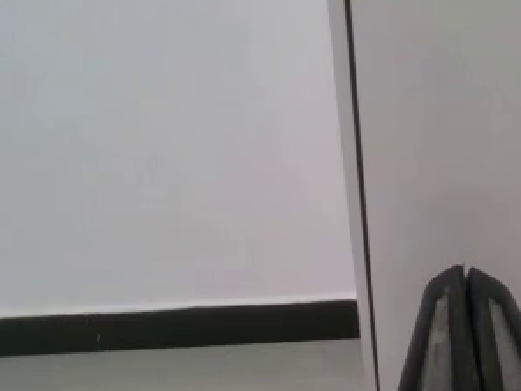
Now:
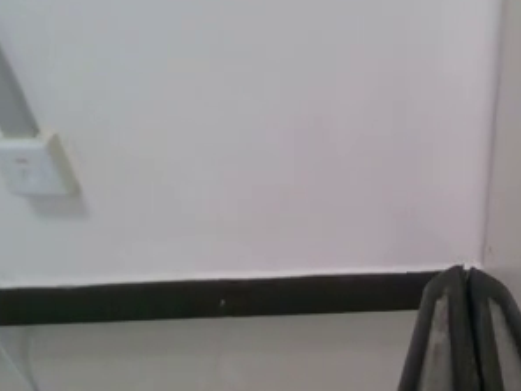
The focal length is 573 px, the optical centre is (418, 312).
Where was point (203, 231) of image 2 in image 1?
[58, 265]
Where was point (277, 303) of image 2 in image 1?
[150, 337]
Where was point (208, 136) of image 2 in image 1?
[44, 167]
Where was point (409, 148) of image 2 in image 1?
[264, 176]
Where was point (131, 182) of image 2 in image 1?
out of view
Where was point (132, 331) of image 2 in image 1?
out of view
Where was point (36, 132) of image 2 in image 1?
out of view
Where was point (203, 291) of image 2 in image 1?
[69, 326]
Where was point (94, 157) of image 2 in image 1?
out of view
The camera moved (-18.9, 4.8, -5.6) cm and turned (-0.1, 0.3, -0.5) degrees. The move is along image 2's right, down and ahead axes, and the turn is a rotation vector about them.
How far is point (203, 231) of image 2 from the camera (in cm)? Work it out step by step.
Same point in image 1: (58, 265)
Lens distortion: small
Without the rotation = (58, 265) rotated by (0.1, -0.3, 0.5) degrees = (54, 261)
Parallax in x = 54 - 203 = -149 px
Pixels from centre = 54 - 418 = -364 px
Depth = (focal length × move right - pixels from centre × move ahead) / parallax = (573 × (-18.9) - (-364) × (-5.6)) / (-149) = (-10829.7 - 2038.4) / (-149) = -12868.1 / (-149) = 86.4 cm
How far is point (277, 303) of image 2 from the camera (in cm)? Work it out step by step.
Same point in image 1: (150, 337)
Lens distortion: small
Without the rotation = (150, 337) rotated by (0.1, -0.3, 0.5) degrees = (146, 334)
Parallax in x = 146 - 277 = -131 px
Pixels from centre = 146 - 418 = -272 px
Depth = (focal length × move right - pixels from centre × move ahead) / parallax = (573 × (-18.9) - (-272) × (-5.6)) / (-131) = (-10829.7 - 1523.2) / (-131) = -12352.9 / (-131) = 94.3 cm
